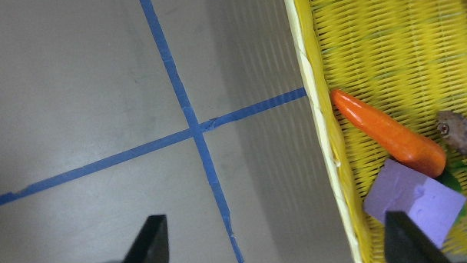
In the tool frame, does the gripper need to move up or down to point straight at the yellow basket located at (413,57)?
up

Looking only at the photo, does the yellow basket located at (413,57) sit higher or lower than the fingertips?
higher

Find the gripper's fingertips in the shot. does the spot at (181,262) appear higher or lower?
lower

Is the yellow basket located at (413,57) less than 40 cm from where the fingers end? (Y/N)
Y

